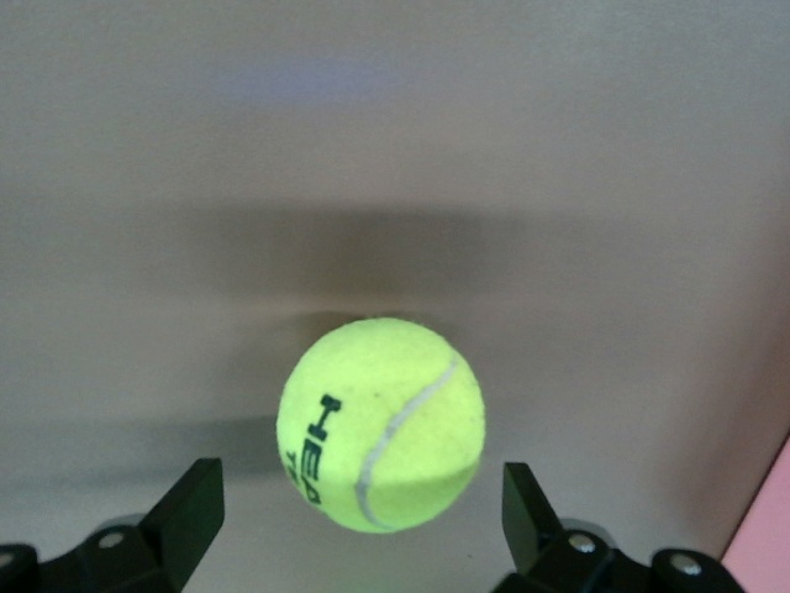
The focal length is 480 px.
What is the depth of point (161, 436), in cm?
17.2
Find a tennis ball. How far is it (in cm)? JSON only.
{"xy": [383, 414], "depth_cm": 12.6}
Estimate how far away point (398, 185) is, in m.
0.159
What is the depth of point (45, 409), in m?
0.156
